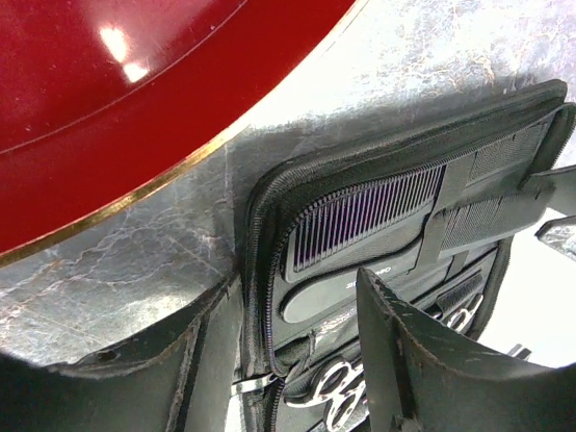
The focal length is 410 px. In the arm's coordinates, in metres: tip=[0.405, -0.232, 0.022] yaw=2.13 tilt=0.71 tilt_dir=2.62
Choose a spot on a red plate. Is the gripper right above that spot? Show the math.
Red plate: at (99, 79)
Going straight down, the gripper lands at: (294, 275)
Offset right in the image ≈ -0.049 m
Offset up in the image ≈ 0.075 m
Image right, in the arm's axes = (cos(yaw), sin(yaw)) = (cos(2.13), sin(2.13)) = (-0.531, 0.848)
Image up, in the arm's axes = (-sin(yaw), cos(yaw)) = (-0.848, -0.531)
Move = offset right × image right + offset up × image up = -0.049 × (-0.531, 0.848) + 0.075 × (-0.848, -0.531) = (-0.038, -0.081) m
Goal = tip + move = (0.405, -0.232) + (-0.038, -0.081) = (0.367, -0.313) m
Distance to move = √((-0.038)² + (-0.081)²) = 0.089 m
Lined up (within 0.02 m)? 0.089 ≥ 0.02, so no
